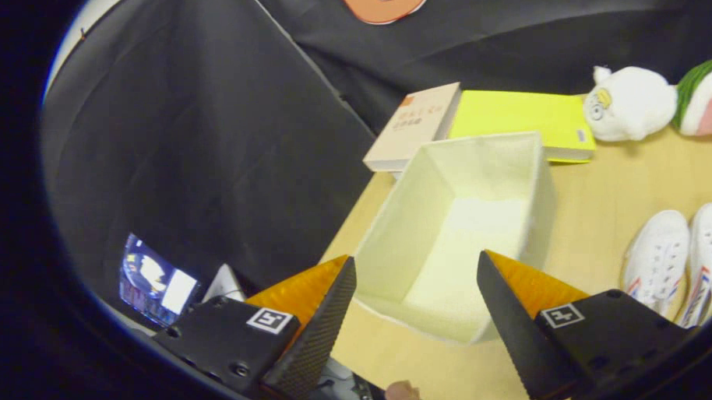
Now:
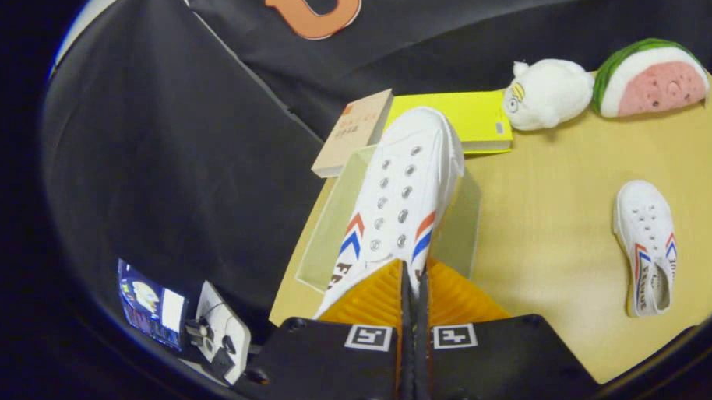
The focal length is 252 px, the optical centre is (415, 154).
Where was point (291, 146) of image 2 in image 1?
[340, 134]
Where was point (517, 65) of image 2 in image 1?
[598, 70]
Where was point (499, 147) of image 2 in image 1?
[579, 156]
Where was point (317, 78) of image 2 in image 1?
[376, 65]
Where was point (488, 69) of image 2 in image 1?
[558, 71]
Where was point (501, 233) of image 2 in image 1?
[575, 247]
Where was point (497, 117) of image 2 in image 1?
[577, 123]
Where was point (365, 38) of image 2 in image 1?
[434, 27]
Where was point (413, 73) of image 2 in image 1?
[479, 68]
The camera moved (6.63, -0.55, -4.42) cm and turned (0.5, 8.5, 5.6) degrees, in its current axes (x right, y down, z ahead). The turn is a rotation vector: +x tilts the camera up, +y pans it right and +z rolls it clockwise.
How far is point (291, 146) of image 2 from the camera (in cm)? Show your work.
In image 1: (340, 134)
Lens distortion: too large to triangulate
Depth by eye: about 89.6 cm
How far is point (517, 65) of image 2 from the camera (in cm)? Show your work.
In image 1: (598, 70)
Lens distortion: too large to triangulate
Depth by eye: about 47.6 cm
